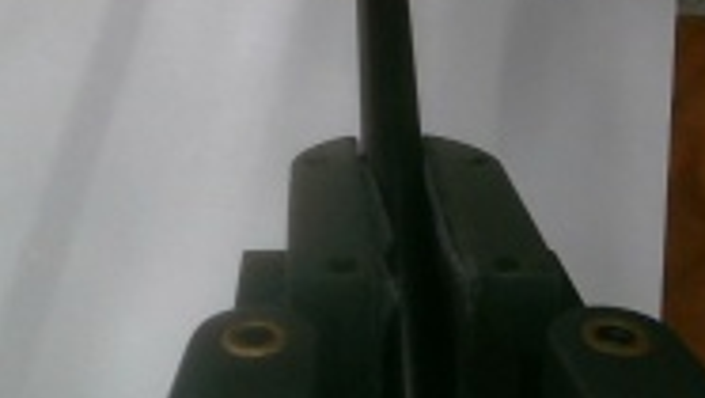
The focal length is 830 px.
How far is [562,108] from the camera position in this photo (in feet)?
0.70

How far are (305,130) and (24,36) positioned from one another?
0.07 metres

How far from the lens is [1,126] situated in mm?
180

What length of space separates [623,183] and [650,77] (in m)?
0.04

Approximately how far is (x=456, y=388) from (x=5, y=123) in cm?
13.7

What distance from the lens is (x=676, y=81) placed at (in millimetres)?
307

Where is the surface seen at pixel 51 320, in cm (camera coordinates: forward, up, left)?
(16.7, -2.5, 6.2)

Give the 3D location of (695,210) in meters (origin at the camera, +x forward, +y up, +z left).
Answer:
(0.285, -0.004, -0.116)

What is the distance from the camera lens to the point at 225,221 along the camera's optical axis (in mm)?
184

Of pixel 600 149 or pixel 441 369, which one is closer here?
pixel 441 369

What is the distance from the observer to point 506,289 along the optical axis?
7.8 cm

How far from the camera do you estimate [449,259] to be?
83 mm

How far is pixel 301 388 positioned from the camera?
65 millimetres

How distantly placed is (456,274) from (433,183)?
0.059 feet

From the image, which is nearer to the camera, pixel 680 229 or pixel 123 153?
pixel 123 153

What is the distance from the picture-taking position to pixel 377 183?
9.8 cm
